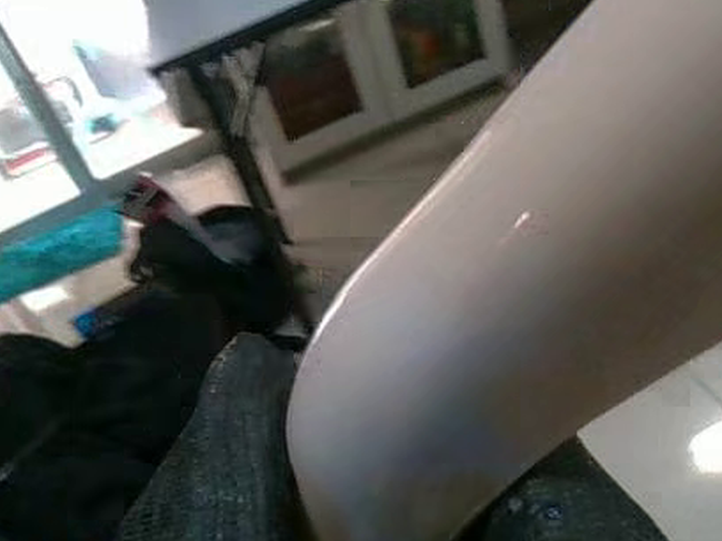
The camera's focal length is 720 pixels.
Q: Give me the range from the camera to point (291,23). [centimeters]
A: It's 89.9 cm away.
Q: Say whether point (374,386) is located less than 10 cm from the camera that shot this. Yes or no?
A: yes
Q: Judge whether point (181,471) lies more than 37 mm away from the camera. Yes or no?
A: yes
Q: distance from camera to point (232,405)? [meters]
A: I'd estimate 0.069 m.
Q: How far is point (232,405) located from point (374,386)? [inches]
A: The distance is about 0.6 in.
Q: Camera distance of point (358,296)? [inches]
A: It's about 2.6 in away.
